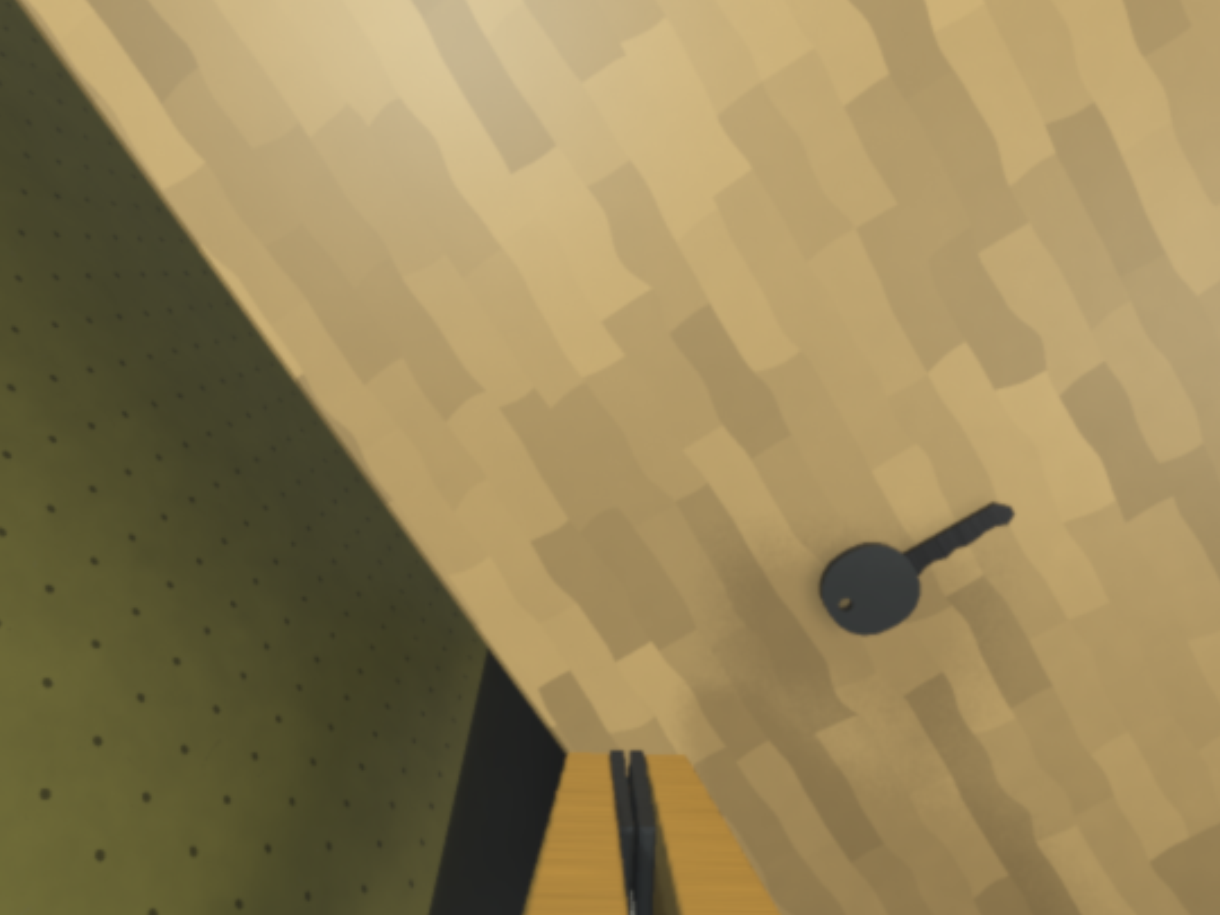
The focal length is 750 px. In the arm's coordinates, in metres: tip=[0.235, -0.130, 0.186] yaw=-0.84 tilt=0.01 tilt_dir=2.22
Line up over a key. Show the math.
Key: pixel (895, 574)
Where the gripper would land: (599, 529)
Gap right in the picture: about 0.083 m
Gap up in the picture: about -0.010 m
Picture right, in the arm's axes = (cos(yaw), sin(yaw)) = (cos(-0.84), sin(-0.84)) = (0.667, -0.745)
Picture up, in the arm's axes = (-sin(yaw), cos(yaw)) = (0.745, 0.667)
Move = gap right * picture right + gap up * picture up = 0.083 * (0.667, -0.745) + (-0.010) * (0.745, 0.667) = (0.048, -0.069) m
New position = tip + move = (0.235, -0.130) + (0.048, -0.069) = (0.283, -0.199) m
Length of the move = sqrt(0.048^2 + (-0.069)^2) = 0.084 m
Lined up already (within 0.02 m)? 0.084 >= 0.02, so no
